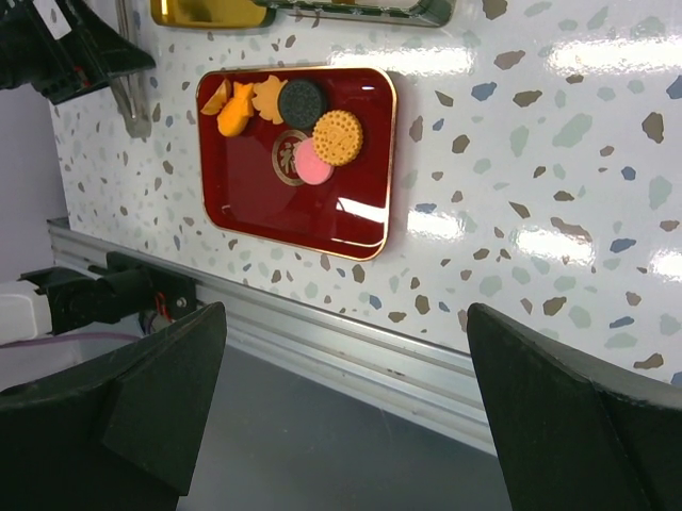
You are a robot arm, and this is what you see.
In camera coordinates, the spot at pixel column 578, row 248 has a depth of 30.6 centimeters.
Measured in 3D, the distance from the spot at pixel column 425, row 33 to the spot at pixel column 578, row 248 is 20.2 centimeters.
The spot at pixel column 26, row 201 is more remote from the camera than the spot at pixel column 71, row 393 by 63.8 centimeters.
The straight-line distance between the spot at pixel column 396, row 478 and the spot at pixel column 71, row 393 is 44.2 centimeters.
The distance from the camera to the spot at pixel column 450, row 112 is 33.1 centimeters.
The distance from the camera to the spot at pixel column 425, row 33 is 32.7 centimeters.
